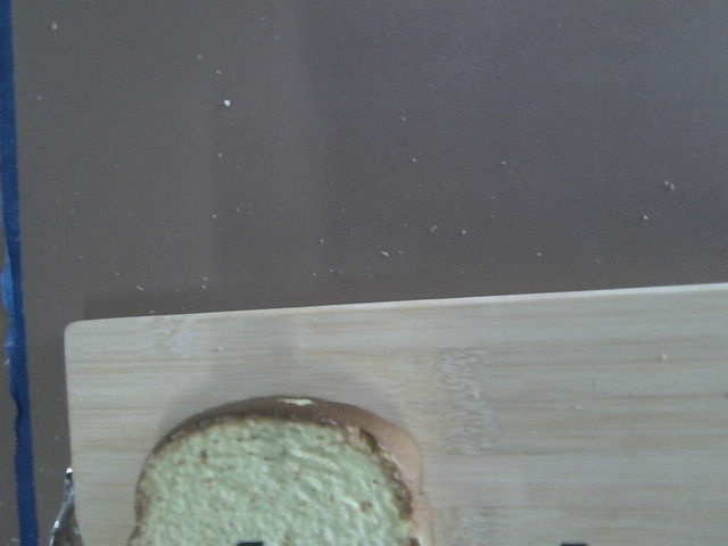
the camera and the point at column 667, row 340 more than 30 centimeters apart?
No

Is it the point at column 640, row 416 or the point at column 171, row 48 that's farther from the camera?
The point at column 171, row 48

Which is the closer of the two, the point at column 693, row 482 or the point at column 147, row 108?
The point at column 693, row 482

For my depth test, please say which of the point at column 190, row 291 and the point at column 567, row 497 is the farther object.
The point at column 190, row 291

